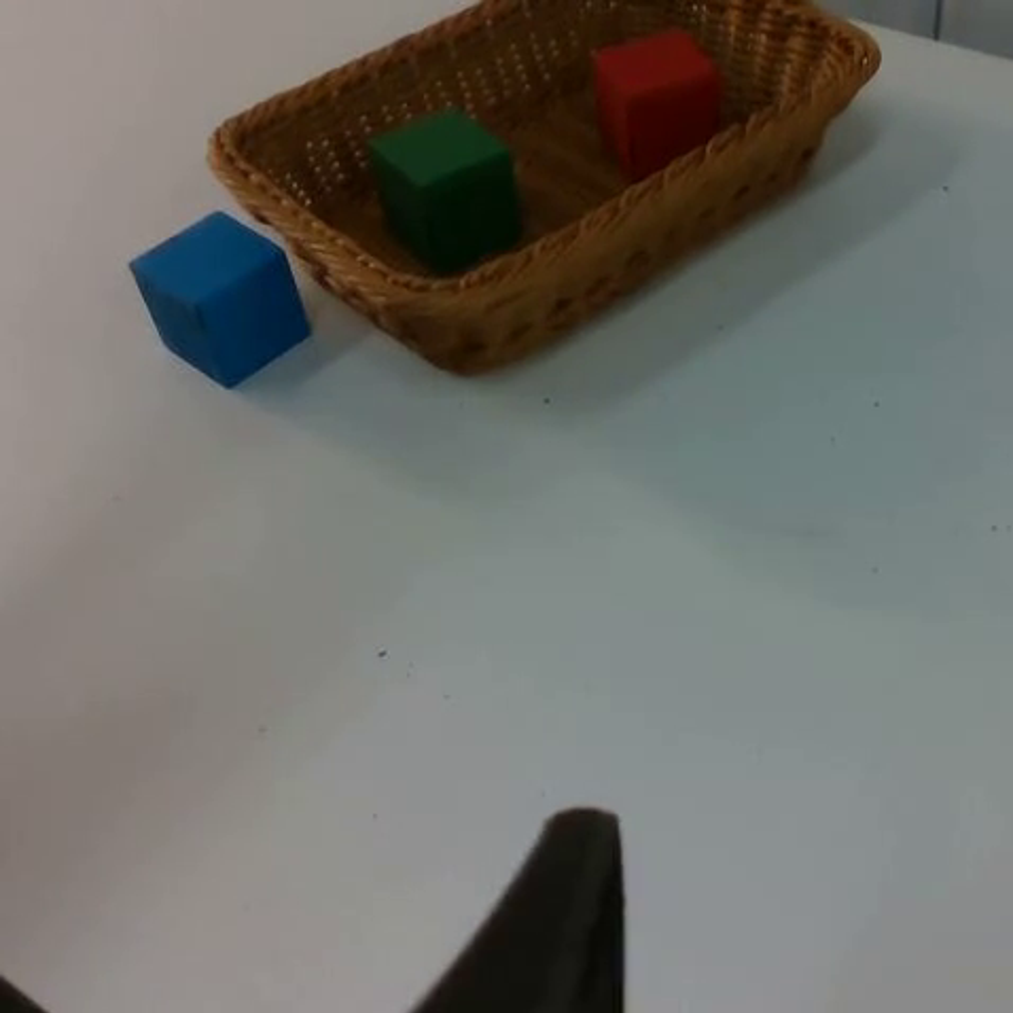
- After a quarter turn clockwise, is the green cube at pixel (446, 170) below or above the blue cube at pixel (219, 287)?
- below
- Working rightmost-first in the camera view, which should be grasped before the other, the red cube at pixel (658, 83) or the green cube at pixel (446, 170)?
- the red cube
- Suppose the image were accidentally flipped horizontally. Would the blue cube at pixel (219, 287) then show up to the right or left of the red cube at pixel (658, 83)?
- right
